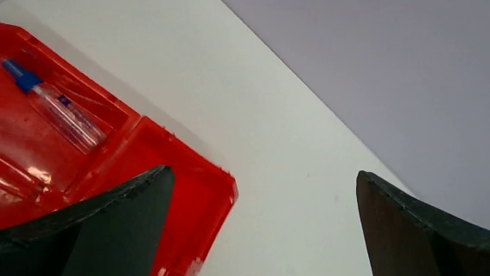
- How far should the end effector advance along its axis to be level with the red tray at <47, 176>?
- Roughly 4.9 inches ahead of the tips.
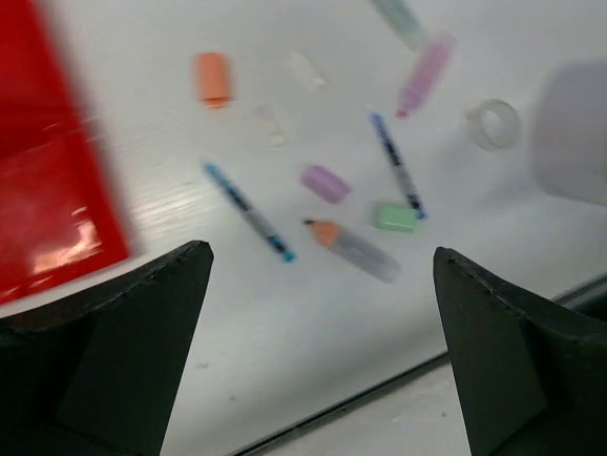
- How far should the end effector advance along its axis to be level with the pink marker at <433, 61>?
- Roughly 11.8 inches ahead of the tips.
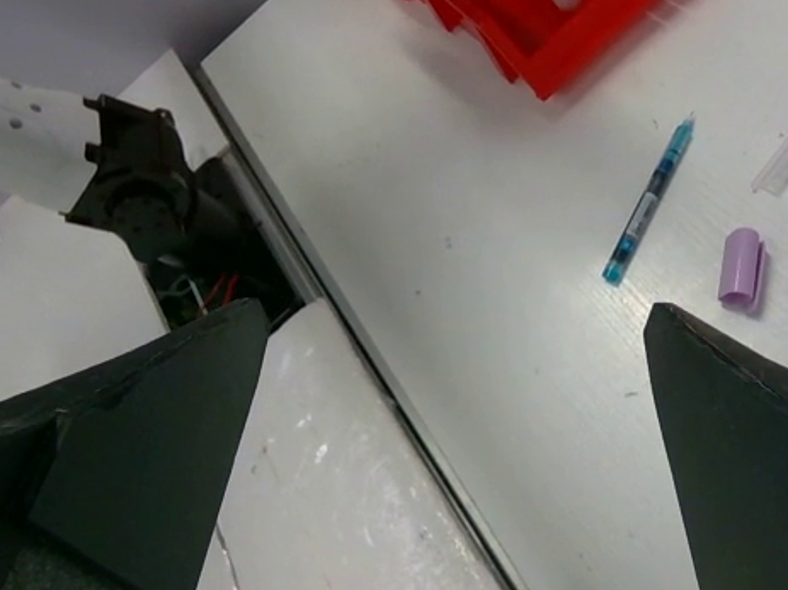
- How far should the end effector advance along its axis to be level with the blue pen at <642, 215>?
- Roughly 7.4 inches ahead of the tips.
